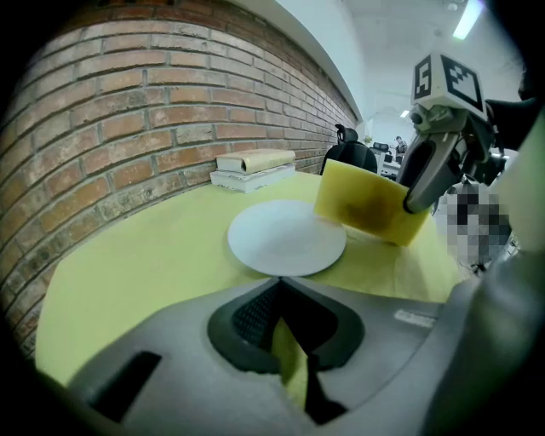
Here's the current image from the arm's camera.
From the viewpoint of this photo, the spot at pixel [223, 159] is 33 centimeters away.
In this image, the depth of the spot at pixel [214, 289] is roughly 11 centimeters.
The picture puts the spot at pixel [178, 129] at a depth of 25 centimeters.
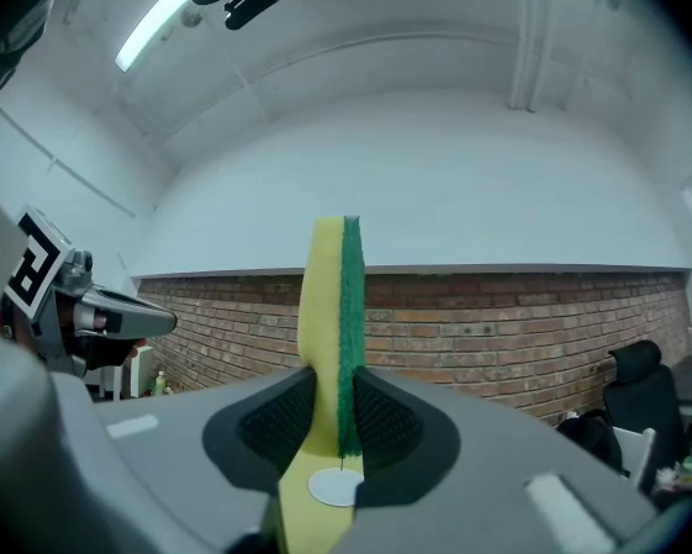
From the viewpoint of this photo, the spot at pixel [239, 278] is 103 centimeters away.
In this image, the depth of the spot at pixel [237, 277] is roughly 104 centimeters.
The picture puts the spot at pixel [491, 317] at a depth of 64 centimeters.
